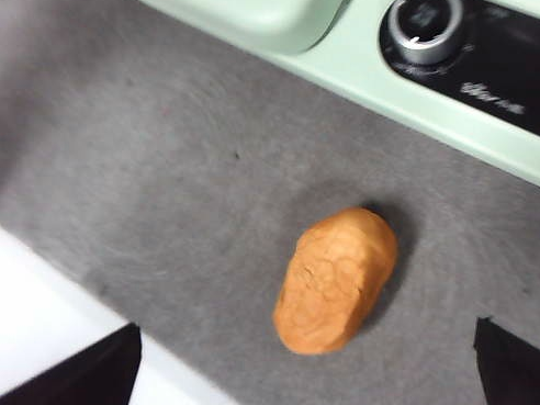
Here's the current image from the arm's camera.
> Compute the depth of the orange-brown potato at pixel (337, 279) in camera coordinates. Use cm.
The camera is 26.2 cm from the orange-brown potato at pixel (337, 279).
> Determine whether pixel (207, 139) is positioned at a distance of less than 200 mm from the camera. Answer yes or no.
no
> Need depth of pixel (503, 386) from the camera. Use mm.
Approximately 101 mm.
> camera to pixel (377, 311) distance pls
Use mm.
About 298 mm.
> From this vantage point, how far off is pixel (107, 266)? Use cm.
I'd say 37.7 cm.
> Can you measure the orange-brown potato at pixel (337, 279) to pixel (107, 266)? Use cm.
I get 19.4 cm.
